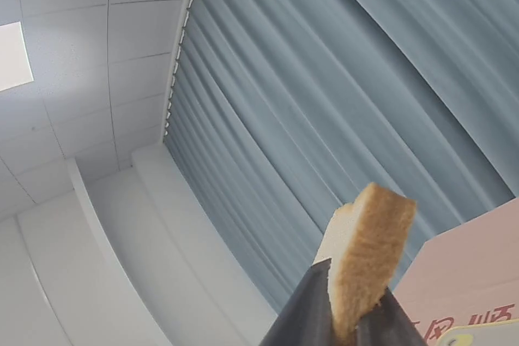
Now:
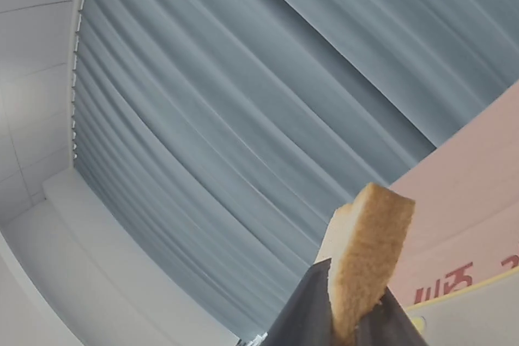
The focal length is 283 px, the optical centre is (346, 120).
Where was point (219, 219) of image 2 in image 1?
[293, 213]
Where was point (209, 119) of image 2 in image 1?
[300, 124]
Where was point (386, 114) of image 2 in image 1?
[466, 149]
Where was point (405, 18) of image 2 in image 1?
[496, 62]
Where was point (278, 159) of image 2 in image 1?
[359, 171]
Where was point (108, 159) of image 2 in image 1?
[197, 141]
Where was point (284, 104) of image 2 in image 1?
[373, 123]
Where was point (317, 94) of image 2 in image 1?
[404, 120]
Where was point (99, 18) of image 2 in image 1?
[206, 17]
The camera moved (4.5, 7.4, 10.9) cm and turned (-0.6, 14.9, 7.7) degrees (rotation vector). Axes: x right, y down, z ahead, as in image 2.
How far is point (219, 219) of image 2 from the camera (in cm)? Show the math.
Same point in image 1: (293, 213)
Lens distortion: too large to triangulate
Estimated depth: about 164.9 cm
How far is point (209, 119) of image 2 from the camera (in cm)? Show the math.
Same point in image 1: (300, 124)
Lens distortion: too large to triangulate
Estimated depth: about 134.7 cm
